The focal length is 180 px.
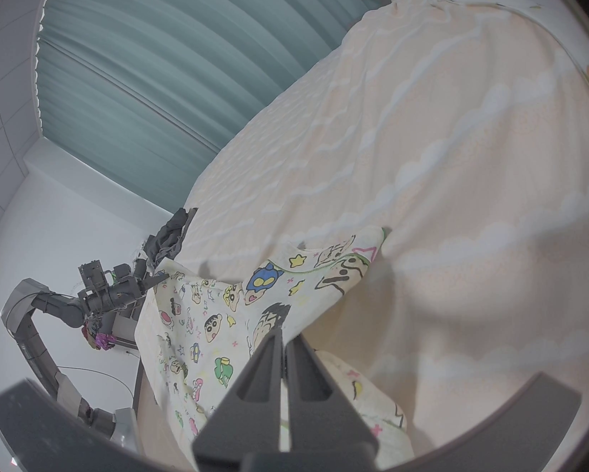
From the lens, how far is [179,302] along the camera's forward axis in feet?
1.17

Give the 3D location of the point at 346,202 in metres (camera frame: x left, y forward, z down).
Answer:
(-0.061, 0.211, -0.039)

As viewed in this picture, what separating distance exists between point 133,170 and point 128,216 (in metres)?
0.69

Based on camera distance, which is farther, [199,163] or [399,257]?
[199,163]

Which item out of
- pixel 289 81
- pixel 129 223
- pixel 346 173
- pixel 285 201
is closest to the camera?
pixel 346 173

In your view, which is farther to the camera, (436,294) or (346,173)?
(346,173)

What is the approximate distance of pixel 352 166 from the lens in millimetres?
221

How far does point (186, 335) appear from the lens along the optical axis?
324mm

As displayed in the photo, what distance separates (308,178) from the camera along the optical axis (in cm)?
29.1

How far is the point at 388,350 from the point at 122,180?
2.96 m

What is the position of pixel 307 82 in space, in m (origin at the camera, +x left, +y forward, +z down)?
(-0.066, 0.614, -0.618)

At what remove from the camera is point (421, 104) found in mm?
110

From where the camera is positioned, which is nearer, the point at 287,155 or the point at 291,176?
the point at 291,176

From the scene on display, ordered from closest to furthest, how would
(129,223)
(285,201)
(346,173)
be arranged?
(346,173), (285,201), (129,223)

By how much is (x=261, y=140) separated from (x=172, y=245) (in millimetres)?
695

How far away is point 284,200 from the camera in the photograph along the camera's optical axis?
0.32m

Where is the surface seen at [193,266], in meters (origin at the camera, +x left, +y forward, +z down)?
(0.316, 0.526, 0.098)

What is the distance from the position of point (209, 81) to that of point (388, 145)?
149.1 centimetres

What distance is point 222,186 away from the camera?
722 millimetres

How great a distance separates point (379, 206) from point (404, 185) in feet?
0.11

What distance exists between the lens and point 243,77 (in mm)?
989

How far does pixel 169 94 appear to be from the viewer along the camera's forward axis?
3.346ft

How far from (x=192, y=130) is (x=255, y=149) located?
1.19 meters
